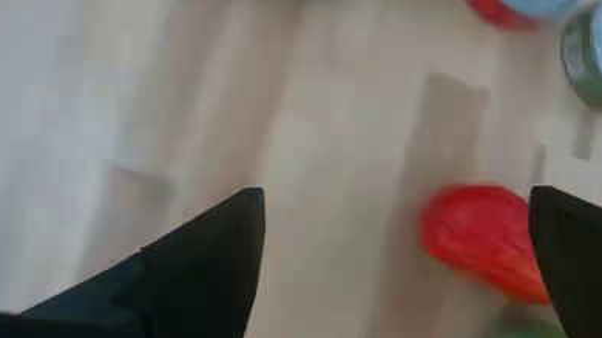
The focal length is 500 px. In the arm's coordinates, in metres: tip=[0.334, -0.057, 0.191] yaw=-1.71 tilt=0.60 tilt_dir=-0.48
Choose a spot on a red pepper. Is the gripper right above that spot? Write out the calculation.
Red pepper: at (488, 243)
Going straight down, the gripper lands at: (300, 221)
Offset right in the picture: about 0.100 m
Offset up in the picture: about -0.012 m
Picture right, in the arm's axes = (cos(yaw), sin(yaw)) = (cos(-1.71), sin(-1.71)) = (-0.139, -0.990)
Picture up, in the arm's axes = (-sin(yaw), cos(yaw)) = (0.990, -0.139)
Move = offset right * picture right + offset up * picture up = 0.100 * (-0.139, -0.990) + (-0.012) * (0.990, -0.139) = (-0.026, -0.097) m
Target = tip + move = (0.334, -0.057) + (-0.026, -0.097) = (0.308, -0.154) m
Distance to move = sqrt((-0.026)^2 + (-0.097)^2) = 0.100 m
Lined up (within 0.02 m)? 0.100 >= 0.02, so no
